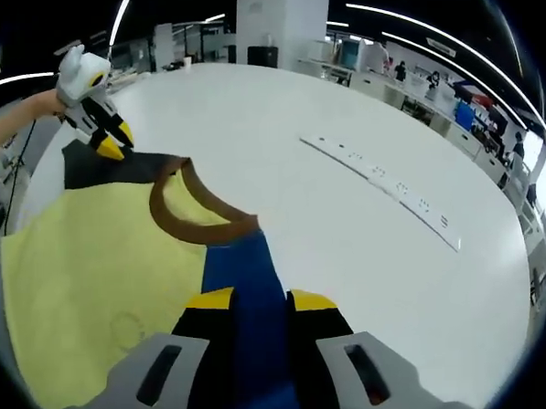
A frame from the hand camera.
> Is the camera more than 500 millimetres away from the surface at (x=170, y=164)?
no
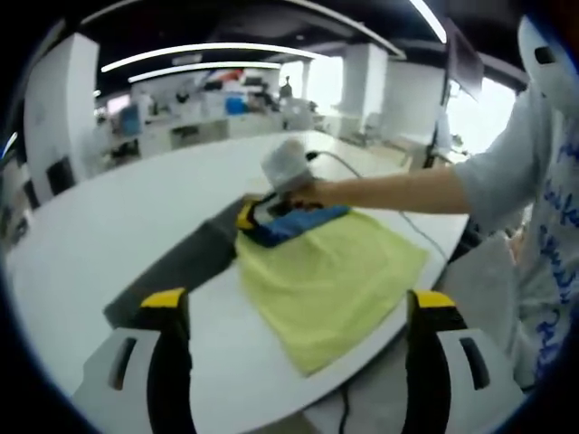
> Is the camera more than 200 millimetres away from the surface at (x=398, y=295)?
yes
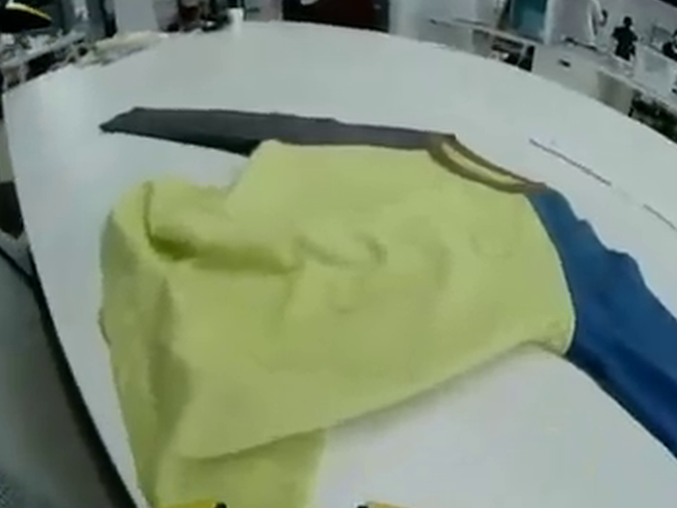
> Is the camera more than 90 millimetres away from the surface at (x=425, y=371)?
yes
